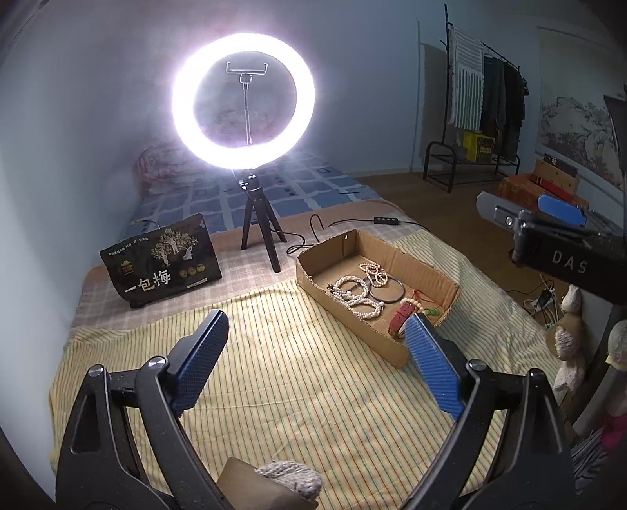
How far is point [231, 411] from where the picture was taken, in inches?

10.1 inches

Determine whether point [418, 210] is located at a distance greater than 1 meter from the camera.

yes

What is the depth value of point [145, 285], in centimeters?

39.7 centimeters

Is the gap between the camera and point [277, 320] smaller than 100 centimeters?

yes

